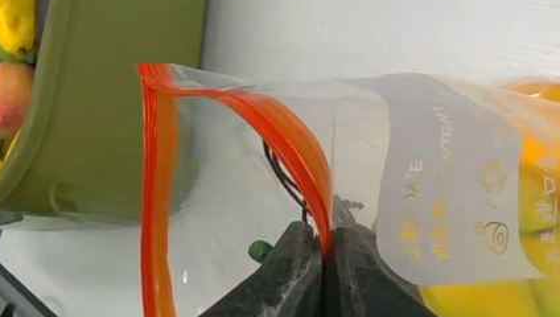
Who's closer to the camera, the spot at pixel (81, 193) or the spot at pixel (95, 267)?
The spot at pixel (81, 193)
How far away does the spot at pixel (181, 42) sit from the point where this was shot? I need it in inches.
20.2 inches
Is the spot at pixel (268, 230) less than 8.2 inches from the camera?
No
